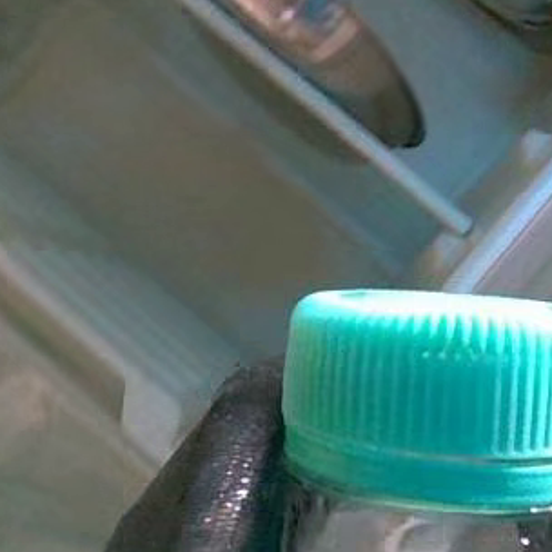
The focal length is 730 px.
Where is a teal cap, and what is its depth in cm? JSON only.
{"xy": [431, 400], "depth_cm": 6.4}
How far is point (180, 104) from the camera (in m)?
0.587
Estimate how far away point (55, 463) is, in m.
0.342
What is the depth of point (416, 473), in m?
0.064
